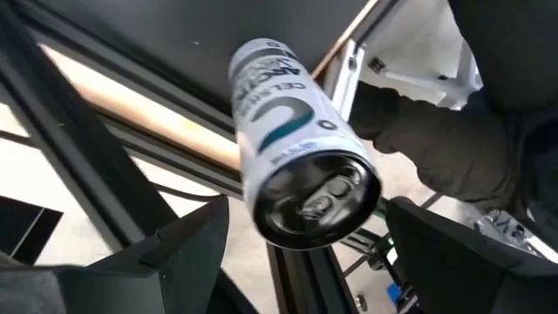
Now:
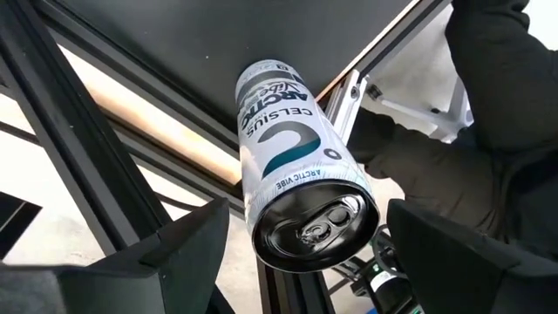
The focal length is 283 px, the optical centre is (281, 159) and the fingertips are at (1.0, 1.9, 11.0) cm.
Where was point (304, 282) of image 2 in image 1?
[315, 260]
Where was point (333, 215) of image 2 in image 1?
[333, 187]
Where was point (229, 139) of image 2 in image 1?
[227, 124]
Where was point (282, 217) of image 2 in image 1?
[281, 194]
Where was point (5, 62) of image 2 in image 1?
out of view
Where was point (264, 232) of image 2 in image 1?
[264, 211]
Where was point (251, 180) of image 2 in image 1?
[246, 160]
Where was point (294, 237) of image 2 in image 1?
[295, 214]
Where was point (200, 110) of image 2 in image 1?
[195, 98]
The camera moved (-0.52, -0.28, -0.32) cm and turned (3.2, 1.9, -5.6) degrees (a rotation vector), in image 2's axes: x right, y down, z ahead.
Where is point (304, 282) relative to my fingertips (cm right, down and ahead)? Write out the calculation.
Match in image 1: (315, 260)
Lens distortion: small
Without the rotation = (315, 260) rotated by (-3.2, -1.9, 5.6) degrees = (295, 280)
Shift in x = 295 - 304 = -9 px, too small to triangulate
Depth ≈ 14.6 cm
Right of the camera = (x - centre x) * depth / focal length = (304 - 281) * 14.6 / 283 = 1.2 cm
Down from the camera = (y - centre y) * depth / focal length = (282 - 159) * 14.6 / 283 = 6.3 cm
Offset = (right, down, depth) - fingertips = (1.2, 6.3, 14.6) - (1.0, 1.9, 11.0) = (0.2, 4.4, 3.6) cm
Between the fingers? no
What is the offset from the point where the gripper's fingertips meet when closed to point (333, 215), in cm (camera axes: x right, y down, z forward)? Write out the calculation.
Match in image 1: (333, 187)
Lens distortion: small
Without the rotation = (333, 187) rotated by (-3.2, -1.9, 5.6) degrees = (320, 207)
Shift in x = 320 - 333 = -13 px
Pixels from centre = 320 - 281 = 39 px
Depth = (focal length * move right - pixels from centre * move ahead) / shift = (283 * (-0.52) - 39 * (-0.32)) / (-13) = (-147.16 - (-12.48)) / (-13) = -134.68 / (-13) = 10.4 cm
Right of the camera = (x - centre x) * depth / focal length = (333 - 281) * 10.4 / 283 = 1.9 cm
Down from the camera = (y - centre y) * depth / focal length = (215 - 159) * 10.4 / 283 = 2.1 cm
Offset = (right, down, depth) - fingertips = (1.9, 2.1, 10.4) - (1.0, 1.9, 11.0) = (0.9, 0.2, -0.6) cm
Between the fingers? yes
